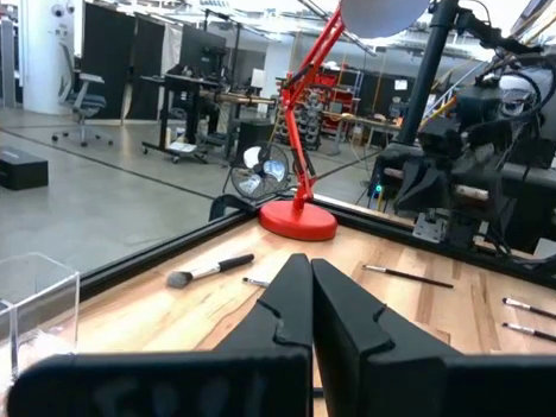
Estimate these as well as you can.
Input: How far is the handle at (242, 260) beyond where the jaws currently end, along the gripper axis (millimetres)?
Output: 301 mm
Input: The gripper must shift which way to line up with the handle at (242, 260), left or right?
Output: left
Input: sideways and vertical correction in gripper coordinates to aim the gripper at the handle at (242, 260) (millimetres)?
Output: left: 53 mm / down: 155 mm
